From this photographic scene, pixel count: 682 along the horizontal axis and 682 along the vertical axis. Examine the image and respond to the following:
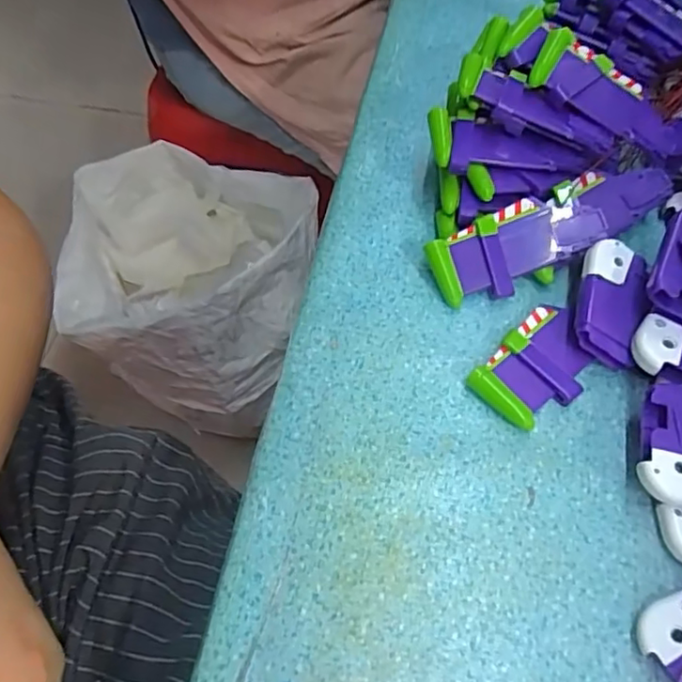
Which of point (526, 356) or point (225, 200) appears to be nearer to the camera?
point (526, 356)

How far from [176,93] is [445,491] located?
727 mm

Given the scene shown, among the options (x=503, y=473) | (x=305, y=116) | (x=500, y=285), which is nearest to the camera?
(x=503, y=473)

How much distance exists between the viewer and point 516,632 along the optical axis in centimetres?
24.7

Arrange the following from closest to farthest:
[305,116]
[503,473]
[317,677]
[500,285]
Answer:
[317,677]
[503,473]
[500,285]
[305,116]

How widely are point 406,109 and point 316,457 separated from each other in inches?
9.57

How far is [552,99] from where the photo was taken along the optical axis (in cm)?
32.6

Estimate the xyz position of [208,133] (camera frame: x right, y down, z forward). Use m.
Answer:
(-0.184, -0.286, 0.834)

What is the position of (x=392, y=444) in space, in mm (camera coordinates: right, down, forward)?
(24, 49, 287)

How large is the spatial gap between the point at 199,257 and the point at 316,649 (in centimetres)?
64.8

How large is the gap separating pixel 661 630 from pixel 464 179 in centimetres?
23.0

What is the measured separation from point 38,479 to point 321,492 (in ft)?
0.636

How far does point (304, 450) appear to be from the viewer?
287 millimetres

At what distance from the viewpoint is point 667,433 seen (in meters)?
0.257

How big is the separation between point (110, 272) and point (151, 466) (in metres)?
0.506

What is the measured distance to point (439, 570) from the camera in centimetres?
25.9

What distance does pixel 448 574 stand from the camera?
25.9 cm

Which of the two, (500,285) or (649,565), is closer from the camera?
(649,565)

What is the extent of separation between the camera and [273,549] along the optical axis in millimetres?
267

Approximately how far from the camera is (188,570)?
1.124 feet

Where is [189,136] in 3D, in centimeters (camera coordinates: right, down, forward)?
(-21.5, -28.9, 85.5)

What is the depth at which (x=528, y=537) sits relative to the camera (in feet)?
0.868

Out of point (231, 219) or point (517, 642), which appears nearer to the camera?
point (517, 642)
